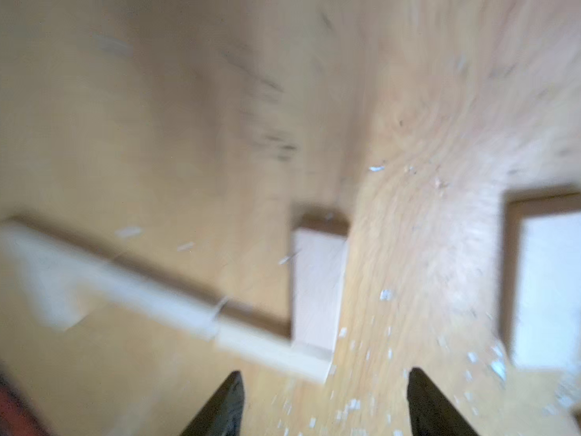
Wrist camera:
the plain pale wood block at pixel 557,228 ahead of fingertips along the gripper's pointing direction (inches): 1.6
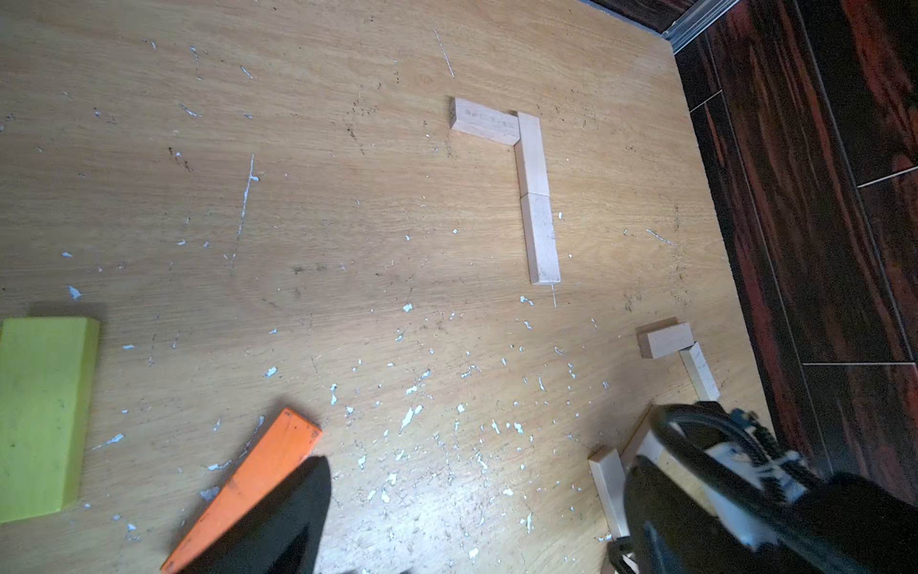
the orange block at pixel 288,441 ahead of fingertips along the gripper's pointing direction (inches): 3.1
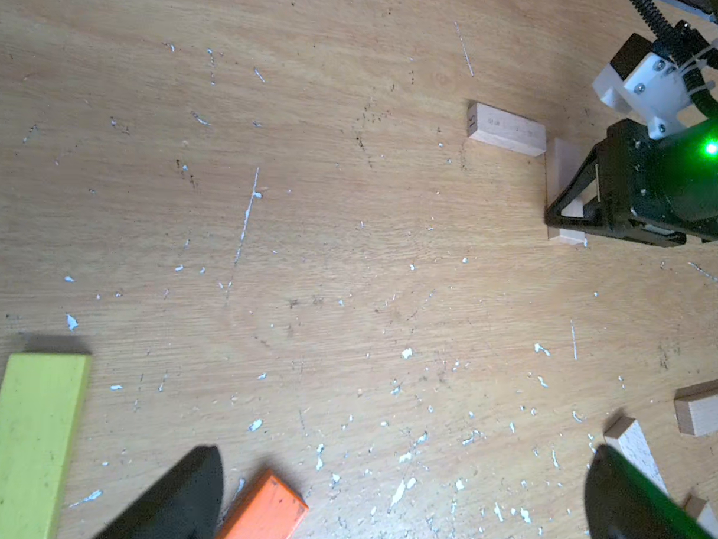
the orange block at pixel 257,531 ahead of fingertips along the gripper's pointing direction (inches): 2.3
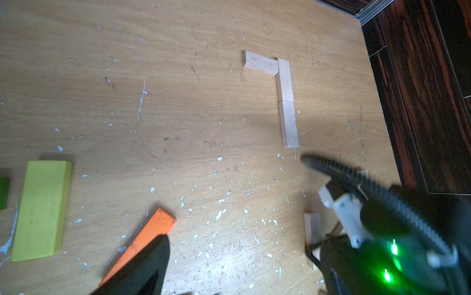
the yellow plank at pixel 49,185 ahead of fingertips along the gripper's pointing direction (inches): 3.0
